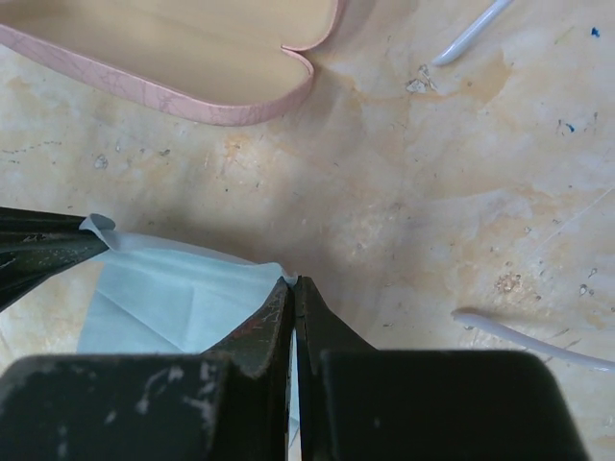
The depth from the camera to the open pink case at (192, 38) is 19 cm.
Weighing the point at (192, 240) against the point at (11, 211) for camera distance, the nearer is the point at (11, 211).
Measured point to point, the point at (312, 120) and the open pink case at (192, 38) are 8 cm apart.
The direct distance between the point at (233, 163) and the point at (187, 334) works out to 9 cm.
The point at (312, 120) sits 17 cm from the camera.
